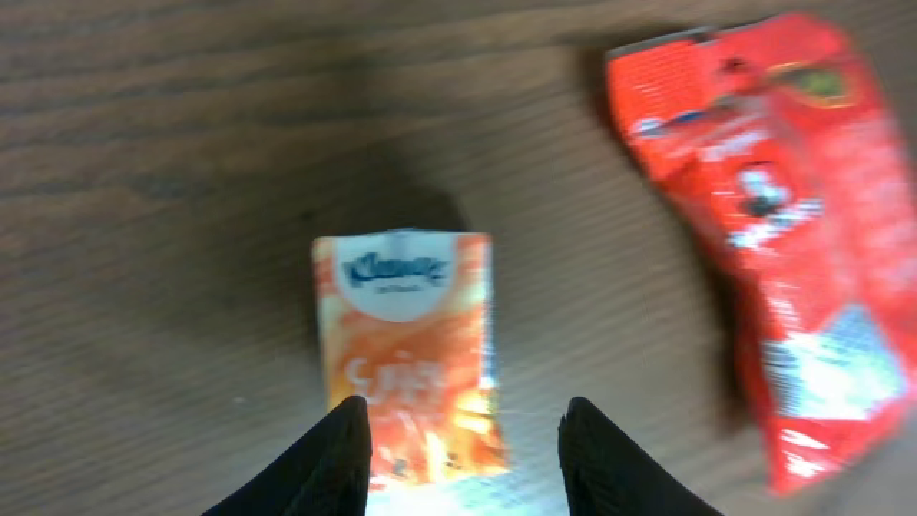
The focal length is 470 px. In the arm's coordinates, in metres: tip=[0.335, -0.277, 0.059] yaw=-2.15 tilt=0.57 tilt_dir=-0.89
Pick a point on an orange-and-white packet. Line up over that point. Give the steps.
Orange-and-white packet: pixel (403, 280)
Spot straight below the gripper: (434, 390)
Offset right in the image ≈ -0.009 m
Offset up in the image ≈ 0.030 m
Image right, in the arm's axes = (cos(yaw), sin(yaw)) = (cos(-2.15), sin(-2.15)) = (-0.547, -0.837)
Image up, in the arm's axes = (-sin(yaw), cos(yaw)) = (0.837, -0.547)
Move = offset right × image right + offset up × image up = -0.009 × (-0.547, -0.837) + 0.030 × (0.837, -0.547) = (0.030, -0.009) m
Goal = tip + move = (0.335, -0.277) + (0.030, -0.009) = (0.365, -0.286) m
Distance to move = √(0.030² + (-0.009)²) = 0.031 m
Lined up already (within 0.02 m)? 0.031 ≥ 0.02, so no
